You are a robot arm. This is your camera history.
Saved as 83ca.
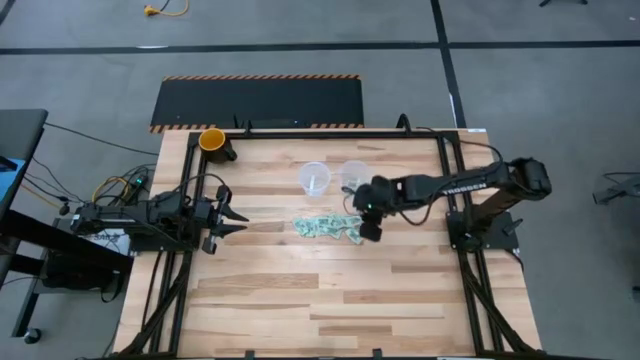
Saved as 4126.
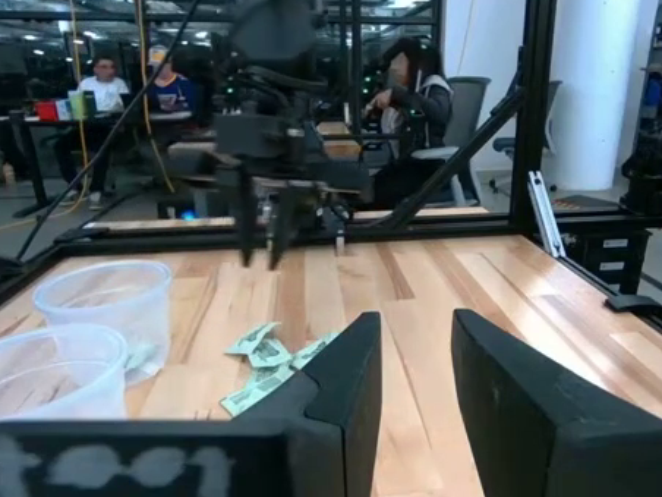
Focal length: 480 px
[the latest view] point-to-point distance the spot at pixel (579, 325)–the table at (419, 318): 16.6 cm
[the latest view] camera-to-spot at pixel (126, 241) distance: 75.9 cm
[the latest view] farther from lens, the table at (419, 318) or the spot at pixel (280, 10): the table at (419, 318)
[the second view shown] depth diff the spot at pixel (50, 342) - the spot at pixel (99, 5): -343.3 cm
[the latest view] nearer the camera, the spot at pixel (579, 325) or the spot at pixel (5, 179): the spot at pixel (579, 325)
